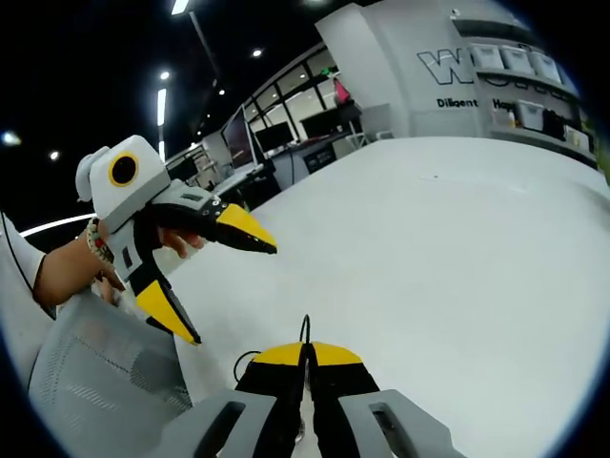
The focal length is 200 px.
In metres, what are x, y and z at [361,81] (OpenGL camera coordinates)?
(0.634, 1.877, -1.753)

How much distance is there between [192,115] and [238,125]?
13.120 feet

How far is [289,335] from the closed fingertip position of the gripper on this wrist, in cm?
8.6

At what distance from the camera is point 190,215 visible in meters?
0.131

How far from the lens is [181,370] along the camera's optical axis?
0.190m

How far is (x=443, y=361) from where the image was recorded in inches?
4.50

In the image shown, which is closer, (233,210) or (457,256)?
(233,210)

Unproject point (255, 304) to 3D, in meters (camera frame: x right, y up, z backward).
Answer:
(-0.070, -0.085, -0.257)

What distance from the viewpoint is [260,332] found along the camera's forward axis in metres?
0.214

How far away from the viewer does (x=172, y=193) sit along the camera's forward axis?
0.462 ft

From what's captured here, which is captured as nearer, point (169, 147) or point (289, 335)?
point (289, 335)

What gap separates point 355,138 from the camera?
2197 millimetres

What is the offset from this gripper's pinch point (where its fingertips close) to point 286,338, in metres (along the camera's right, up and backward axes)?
(-0.027, -0.041, -0.072)

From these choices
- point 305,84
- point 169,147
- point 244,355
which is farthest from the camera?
point 169,147

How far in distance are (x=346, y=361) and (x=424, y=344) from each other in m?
0.105

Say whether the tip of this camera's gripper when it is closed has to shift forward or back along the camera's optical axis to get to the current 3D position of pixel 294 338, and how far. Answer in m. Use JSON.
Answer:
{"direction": "forward", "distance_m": 0.068}

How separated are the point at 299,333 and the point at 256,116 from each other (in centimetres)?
510.0

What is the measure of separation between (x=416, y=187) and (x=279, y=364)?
421 mm

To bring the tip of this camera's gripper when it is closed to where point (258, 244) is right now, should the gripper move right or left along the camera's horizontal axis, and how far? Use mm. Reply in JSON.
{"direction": "left", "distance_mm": 36}

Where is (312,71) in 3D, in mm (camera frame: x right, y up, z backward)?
(82, 3161, -2748)

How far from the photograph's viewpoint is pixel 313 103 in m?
3.227

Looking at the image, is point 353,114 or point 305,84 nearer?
point 353,114

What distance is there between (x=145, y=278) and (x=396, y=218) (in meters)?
0.332

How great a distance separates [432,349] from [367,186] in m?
0.405

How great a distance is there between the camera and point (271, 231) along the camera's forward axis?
43.9 cm

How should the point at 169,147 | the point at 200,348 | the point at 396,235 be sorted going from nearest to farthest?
the point at 200,348 < the point at 396,235 < the point at 169,147

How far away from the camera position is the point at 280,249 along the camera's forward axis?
35.8 centimetres
